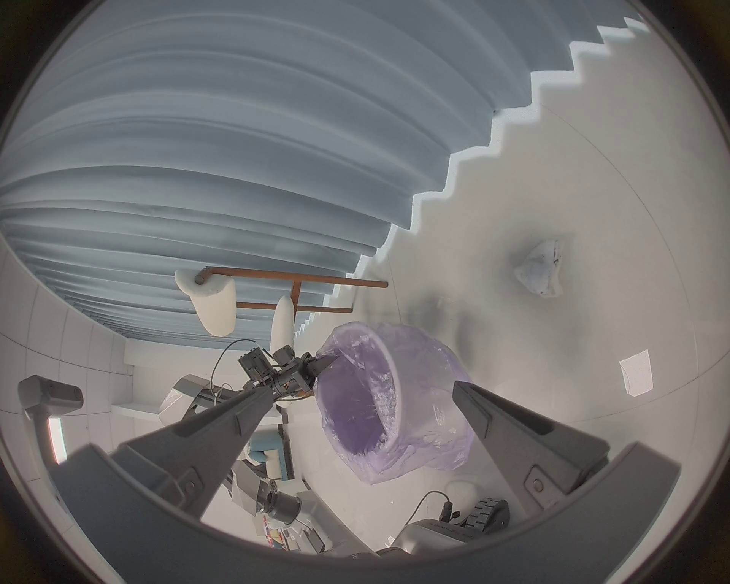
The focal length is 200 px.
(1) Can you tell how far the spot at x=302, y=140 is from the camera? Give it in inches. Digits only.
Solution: 18.3
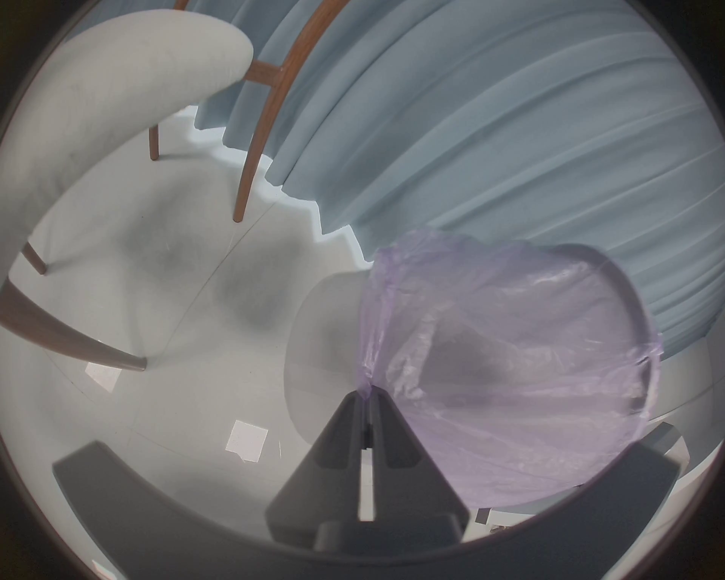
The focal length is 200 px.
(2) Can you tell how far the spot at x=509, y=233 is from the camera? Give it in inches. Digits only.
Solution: 19.3
